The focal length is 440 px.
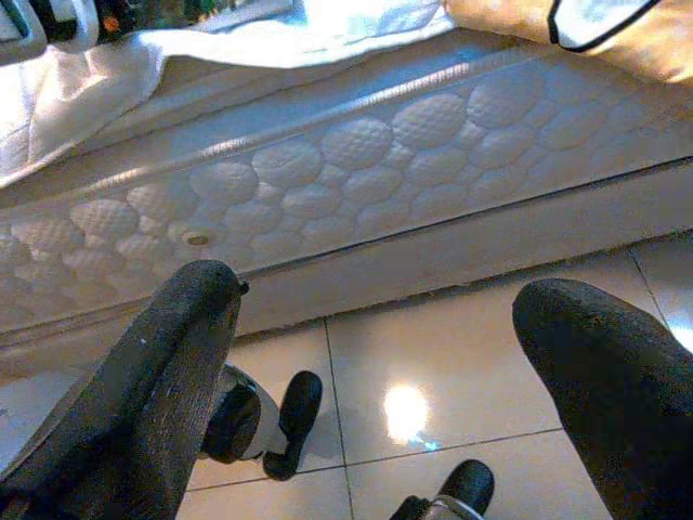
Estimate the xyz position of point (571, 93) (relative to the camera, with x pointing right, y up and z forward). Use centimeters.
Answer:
(19.7, 14.3, 37.9)

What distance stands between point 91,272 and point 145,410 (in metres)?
0.548

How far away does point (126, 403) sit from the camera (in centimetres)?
5.9

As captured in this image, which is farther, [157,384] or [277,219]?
[277,219]

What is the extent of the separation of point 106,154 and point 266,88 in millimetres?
158

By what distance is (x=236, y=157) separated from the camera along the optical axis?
0.400 metres

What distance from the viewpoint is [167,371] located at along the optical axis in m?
0.066

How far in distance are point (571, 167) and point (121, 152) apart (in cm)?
45.0

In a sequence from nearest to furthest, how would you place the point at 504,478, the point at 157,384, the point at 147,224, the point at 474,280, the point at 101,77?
the point at 157,384 < the point at 101,77 < the point at 147,224 < the point at 504,478 < the point at 474,280

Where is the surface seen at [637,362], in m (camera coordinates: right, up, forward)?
(0.045, -0.016, 0.067)

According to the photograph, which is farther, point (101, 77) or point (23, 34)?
point (101, 77)

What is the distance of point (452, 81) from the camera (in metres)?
0.357

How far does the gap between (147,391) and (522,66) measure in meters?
0.377

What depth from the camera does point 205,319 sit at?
0.082 metres

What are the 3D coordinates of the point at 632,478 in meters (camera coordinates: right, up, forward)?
(0.046, -0.035, 0.070)

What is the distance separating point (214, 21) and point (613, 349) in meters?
0.341

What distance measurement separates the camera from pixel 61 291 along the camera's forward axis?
1.866 ft

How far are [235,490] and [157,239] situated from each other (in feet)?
1.573

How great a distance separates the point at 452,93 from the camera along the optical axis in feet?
1.201

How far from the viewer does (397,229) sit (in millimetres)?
527

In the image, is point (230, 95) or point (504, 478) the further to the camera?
point (504, 478)

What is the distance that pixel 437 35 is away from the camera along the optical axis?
1.070 feet

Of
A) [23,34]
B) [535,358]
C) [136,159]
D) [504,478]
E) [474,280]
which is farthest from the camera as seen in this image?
[474,280]
